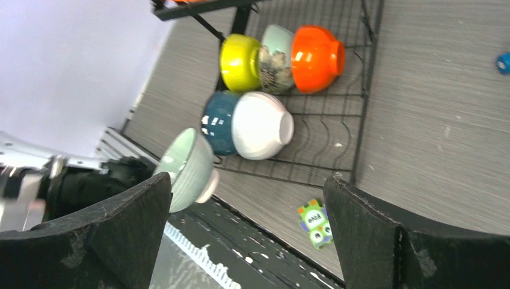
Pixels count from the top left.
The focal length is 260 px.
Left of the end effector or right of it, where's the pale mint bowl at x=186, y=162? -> The answer is left.
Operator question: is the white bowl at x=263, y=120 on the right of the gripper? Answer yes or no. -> Yes
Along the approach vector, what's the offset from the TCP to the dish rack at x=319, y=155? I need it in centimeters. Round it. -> Estimated 20 centimeters.
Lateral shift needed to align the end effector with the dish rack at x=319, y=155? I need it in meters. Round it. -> My estimate is 0.12 meters right.
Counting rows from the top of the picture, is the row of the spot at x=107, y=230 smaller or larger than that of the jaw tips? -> The row number is larger for the spot at x=107, y=230.
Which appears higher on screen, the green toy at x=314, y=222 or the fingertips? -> In the 2D image, the fingertips appear higher than the green toy at x=314, y=222.
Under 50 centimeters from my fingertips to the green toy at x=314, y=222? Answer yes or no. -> Yes
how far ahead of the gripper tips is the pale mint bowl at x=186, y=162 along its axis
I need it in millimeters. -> Around 86 millimeters to go.
